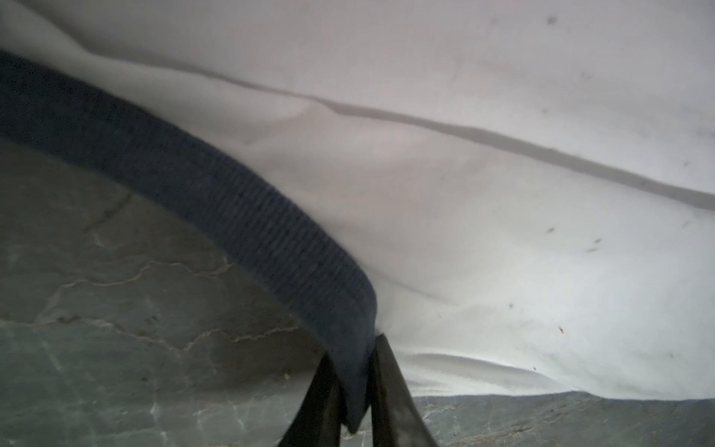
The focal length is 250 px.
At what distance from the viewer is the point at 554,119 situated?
73mm

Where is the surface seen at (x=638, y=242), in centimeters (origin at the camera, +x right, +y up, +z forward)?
(10.0, -0.9, 8.9)

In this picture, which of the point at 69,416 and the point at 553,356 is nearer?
the point at 69,416

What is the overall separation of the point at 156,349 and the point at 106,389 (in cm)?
2.1

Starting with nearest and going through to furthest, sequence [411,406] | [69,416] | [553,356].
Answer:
[411,406] < [69,416] < [553,356]

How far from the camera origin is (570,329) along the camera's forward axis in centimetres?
10.2

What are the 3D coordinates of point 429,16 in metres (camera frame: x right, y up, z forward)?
(0.018, 0.047, 0.063)

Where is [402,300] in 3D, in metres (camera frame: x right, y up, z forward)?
(0.017, -0.029, 0.092)

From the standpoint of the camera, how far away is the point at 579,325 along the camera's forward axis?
0.333 feet

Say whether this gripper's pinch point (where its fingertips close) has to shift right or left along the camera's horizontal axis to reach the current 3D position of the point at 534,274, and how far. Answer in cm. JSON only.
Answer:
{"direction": "right", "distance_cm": 6.3}

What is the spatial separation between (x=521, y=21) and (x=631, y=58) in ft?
0.121

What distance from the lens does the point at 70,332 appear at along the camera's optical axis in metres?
0.076

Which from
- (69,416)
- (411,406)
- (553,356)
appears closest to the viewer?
(411,406)

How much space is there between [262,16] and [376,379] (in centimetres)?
9.4

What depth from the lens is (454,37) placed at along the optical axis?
0.213ft

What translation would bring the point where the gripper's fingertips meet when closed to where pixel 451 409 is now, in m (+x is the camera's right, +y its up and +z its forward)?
(0.045, -0.034, 0.022)

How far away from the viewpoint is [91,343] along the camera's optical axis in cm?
7.8

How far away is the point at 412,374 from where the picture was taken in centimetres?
10.4

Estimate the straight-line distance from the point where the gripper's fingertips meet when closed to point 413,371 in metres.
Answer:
0.028

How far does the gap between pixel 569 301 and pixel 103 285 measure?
0.157 meters

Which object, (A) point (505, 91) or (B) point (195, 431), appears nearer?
(A) point (505, 91)

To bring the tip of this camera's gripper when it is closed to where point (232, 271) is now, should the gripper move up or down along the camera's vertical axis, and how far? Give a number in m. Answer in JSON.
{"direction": "up", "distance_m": 0.034}

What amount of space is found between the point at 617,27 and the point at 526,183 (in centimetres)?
4.5

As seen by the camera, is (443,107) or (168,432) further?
(168,432)

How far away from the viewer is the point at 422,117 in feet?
0.227

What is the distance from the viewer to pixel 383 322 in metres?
0.094

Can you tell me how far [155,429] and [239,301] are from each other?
0.058 metres
